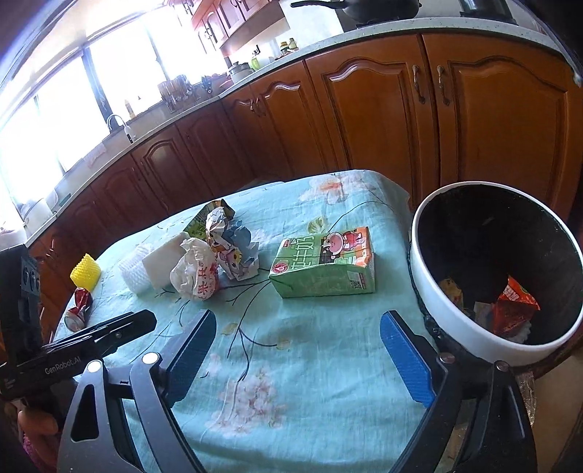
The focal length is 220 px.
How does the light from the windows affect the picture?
The windows are so bright that they look washed out, with little detail visible through them.

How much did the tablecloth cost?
I can't tell what the tablecloth cost from a photo.

I need to know which of the point near (325, 267) and the spot at (351, 195) is farther from the camera.
Farther: the spot at (351, 195)

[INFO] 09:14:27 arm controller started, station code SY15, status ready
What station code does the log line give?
SY15

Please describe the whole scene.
This is a kitchen with dark brown wooden cabinets and a table covered by a light blue patterned cloth. Crumpled wrappers and a green and red box-shaped item lie on the table, and a round container with a white rim and dark inside is on the right. Black gripper parts reach in from the bottom of the view.

distance camera the spot at (458, 150)
It's about 45.8 centimeters away.

